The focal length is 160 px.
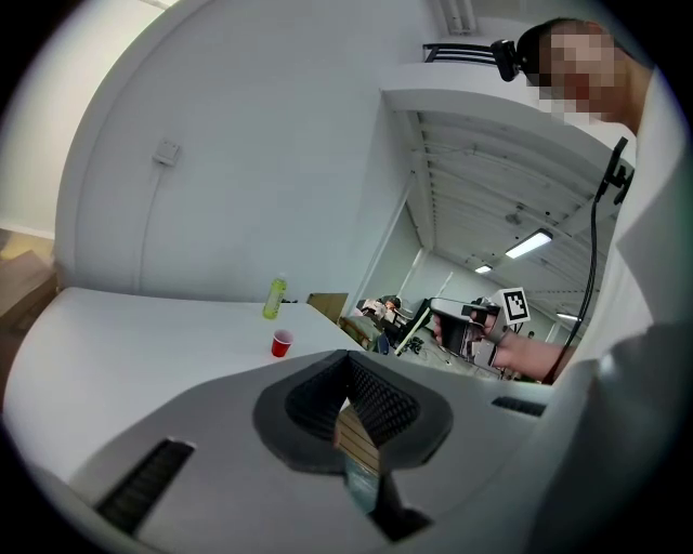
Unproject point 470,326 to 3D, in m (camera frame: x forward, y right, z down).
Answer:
(0.248, 0.223, 0.092)

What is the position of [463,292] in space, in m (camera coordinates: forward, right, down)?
(4.274, 3.491, 0.512)

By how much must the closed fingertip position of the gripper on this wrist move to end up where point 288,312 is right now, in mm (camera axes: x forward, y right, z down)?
(680, -303, 132)

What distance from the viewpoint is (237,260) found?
69.6cm

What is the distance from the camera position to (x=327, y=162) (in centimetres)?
83.4

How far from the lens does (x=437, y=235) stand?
3.963 meters

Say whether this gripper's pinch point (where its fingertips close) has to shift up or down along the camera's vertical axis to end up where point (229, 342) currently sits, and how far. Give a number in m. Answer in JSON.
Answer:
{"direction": "down", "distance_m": 0.161}

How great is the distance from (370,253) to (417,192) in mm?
1255

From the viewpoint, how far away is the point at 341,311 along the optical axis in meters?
1.864

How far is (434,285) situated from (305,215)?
188.42 inches

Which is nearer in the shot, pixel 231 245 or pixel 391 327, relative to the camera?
pixel 231 245

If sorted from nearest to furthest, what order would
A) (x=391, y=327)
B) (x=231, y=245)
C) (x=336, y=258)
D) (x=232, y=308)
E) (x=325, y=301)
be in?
(x=232, y=308) < (x=231, y=245) < (x=336, y=258) < (x=325, y=301) < (x=391, y=327)

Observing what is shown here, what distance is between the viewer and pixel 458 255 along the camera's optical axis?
428.6 cm

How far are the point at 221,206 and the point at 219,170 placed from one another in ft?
0.464

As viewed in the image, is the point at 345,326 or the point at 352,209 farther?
the point at 345,326

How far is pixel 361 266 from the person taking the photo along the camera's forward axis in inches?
69.97

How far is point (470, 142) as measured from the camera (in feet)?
3.485

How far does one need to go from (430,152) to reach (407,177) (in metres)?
0.412

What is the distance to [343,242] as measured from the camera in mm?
1329

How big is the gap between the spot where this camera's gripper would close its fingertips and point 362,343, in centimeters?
150.5

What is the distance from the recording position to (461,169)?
148.8 cm

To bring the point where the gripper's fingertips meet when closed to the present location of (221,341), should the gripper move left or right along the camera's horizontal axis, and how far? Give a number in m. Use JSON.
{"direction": "left", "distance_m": 0.405}

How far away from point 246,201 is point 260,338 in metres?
0.567

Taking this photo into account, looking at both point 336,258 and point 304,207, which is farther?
point 336,258

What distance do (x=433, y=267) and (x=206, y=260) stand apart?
5240 millimetres

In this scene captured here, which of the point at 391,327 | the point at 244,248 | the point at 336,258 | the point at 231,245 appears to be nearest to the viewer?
the point at 231,245

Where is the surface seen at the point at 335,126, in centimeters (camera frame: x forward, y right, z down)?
(73.1, -6.7, -84.5)
